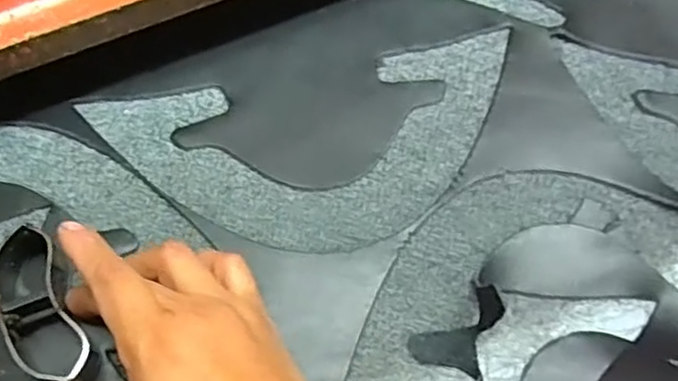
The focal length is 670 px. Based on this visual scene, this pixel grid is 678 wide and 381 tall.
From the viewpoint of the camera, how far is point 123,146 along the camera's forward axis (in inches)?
14.74

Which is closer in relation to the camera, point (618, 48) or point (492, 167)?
point (492, 167)

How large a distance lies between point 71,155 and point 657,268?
1.064ft

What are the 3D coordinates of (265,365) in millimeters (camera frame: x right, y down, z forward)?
(-32, 75, 287)

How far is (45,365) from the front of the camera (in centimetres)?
31.2

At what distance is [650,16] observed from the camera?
452 mm

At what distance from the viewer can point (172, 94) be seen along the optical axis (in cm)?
39.4

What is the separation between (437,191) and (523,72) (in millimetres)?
100

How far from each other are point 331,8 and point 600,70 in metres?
0.166

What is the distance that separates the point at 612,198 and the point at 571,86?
0.073 metres

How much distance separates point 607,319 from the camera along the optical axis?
36.7 cm

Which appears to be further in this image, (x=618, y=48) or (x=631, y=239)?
(x=618, y=48)

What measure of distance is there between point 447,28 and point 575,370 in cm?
21.3

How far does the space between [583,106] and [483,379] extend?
0.177m

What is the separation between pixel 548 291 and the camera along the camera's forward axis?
0.370m

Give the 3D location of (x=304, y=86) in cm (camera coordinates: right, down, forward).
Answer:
(-2.2, -6.2, 40.1)

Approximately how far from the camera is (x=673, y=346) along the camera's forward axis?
1.165ft

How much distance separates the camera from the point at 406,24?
432 millimetres

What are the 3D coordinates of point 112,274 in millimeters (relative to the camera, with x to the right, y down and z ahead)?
(-97, 36, 275)

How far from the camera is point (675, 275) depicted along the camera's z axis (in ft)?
1.251
